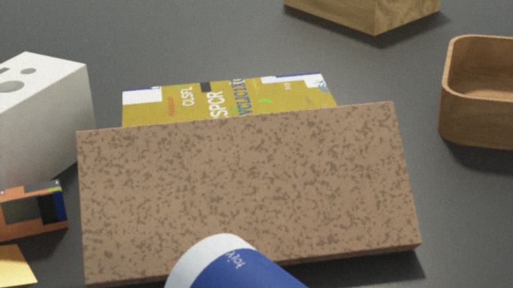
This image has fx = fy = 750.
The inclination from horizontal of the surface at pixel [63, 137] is 90°.
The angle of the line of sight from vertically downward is 60°.
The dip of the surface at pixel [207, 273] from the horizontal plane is 27°.
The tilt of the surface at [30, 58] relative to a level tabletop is 0°.
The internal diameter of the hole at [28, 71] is 1 centimetre.
